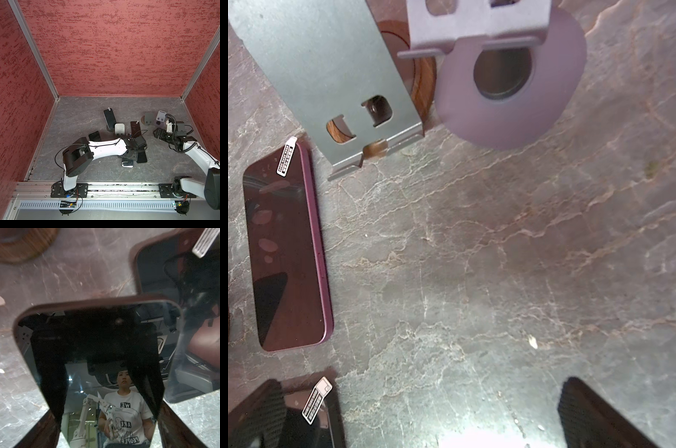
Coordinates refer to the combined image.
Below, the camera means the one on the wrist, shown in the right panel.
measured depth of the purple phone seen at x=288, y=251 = 0.221 meters
